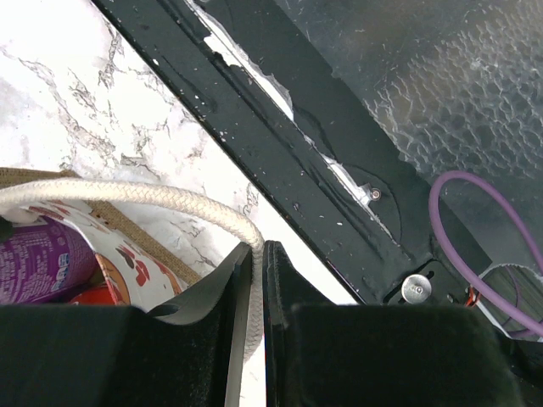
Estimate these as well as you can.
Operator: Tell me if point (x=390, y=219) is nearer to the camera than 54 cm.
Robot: Yes.
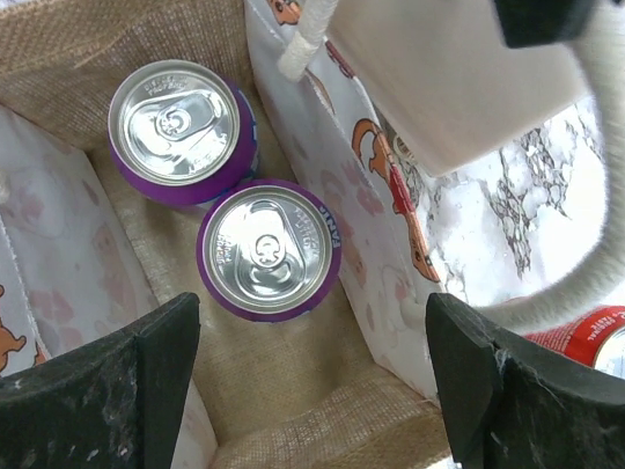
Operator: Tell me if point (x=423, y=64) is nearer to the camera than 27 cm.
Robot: Yes.
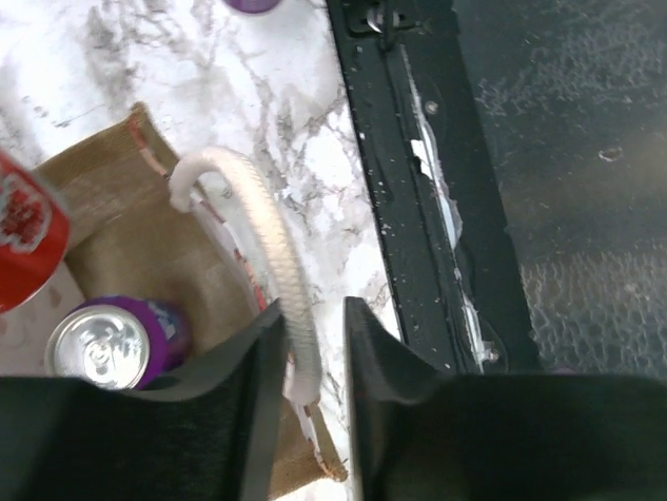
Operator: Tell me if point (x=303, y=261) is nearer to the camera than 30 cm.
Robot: No.
